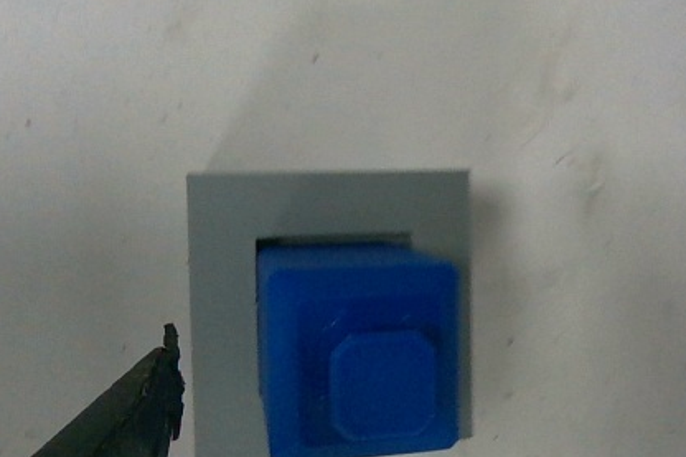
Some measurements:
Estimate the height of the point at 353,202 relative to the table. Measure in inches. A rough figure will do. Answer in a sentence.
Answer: Its height is 3 inches.
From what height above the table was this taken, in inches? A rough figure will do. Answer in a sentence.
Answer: The camera is at 11 inches.
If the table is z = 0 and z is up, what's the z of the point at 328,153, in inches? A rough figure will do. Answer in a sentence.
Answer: Its height is 0 inches.
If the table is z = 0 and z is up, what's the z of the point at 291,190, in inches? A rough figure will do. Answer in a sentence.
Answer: It's 3 inches up.
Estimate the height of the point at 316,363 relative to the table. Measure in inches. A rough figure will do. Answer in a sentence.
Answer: It's 5 inches up.
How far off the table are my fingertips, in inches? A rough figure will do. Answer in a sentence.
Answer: The tips are 7 inches up.
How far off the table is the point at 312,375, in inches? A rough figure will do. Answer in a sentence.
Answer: It's 5 inches up.
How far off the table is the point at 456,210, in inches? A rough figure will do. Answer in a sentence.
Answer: It's 3 inches up.
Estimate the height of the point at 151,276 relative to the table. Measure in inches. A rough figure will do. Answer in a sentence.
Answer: Its height is 0 inches.
